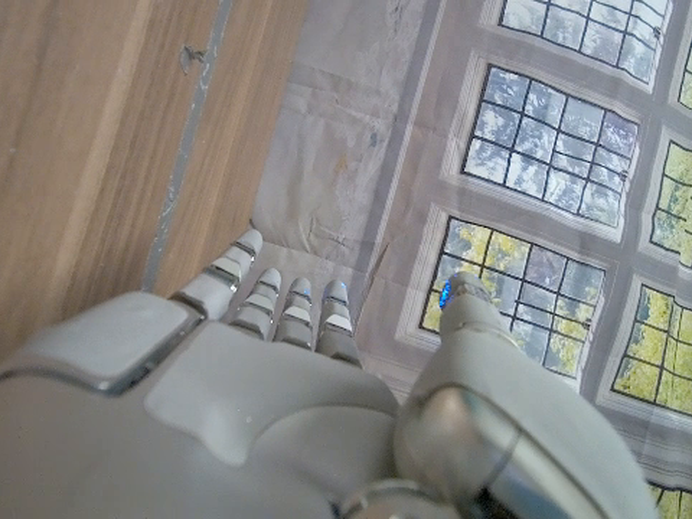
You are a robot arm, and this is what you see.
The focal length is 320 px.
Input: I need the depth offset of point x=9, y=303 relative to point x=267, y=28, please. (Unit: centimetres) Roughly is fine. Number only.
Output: -24
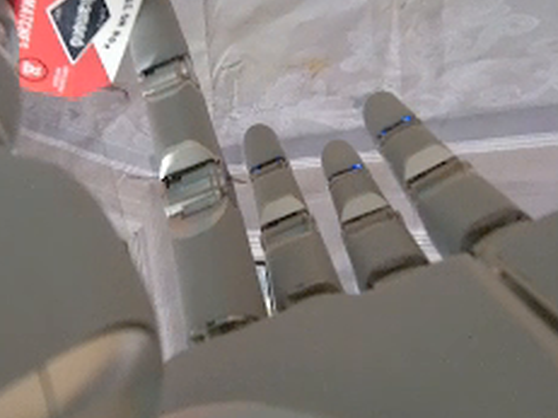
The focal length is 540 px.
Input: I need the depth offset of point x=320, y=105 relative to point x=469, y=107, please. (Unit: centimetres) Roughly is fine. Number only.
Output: 7
